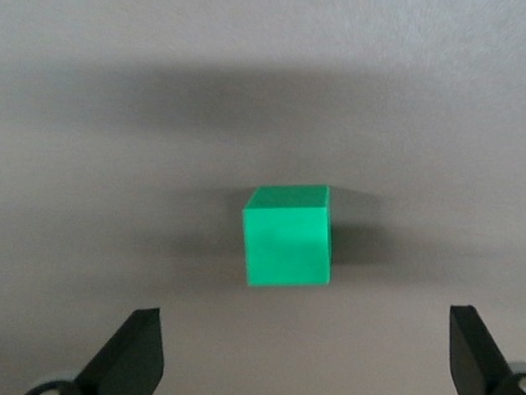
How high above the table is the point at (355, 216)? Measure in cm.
Approx. 0.0 cm.

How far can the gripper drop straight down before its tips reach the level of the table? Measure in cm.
Approx. 7.5 cm.

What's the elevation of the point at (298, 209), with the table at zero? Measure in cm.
Approx. 3.4 cm.

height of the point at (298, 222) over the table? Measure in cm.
Approx. 3.4 cm.

